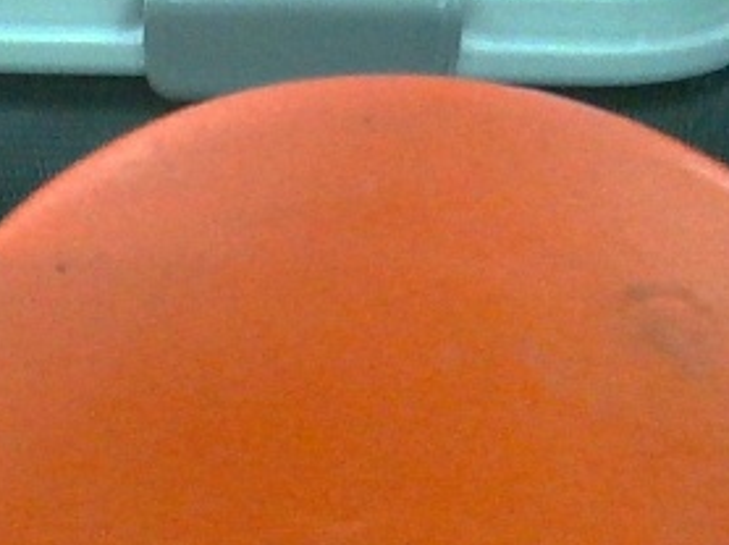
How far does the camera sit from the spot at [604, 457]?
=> 6.4 cm.
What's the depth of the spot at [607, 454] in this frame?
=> 6.4 cm.
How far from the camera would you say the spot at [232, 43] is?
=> 21.1 cm.
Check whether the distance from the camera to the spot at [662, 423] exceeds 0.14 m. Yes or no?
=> No.
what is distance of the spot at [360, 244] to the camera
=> 7.0 cm.
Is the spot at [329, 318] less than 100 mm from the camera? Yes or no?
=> Yes.
